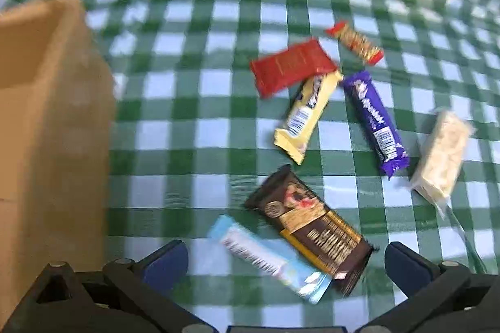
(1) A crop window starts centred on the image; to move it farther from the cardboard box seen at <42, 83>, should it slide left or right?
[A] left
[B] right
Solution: B
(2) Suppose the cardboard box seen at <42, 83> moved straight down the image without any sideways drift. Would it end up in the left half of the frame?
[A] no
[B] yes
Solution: B
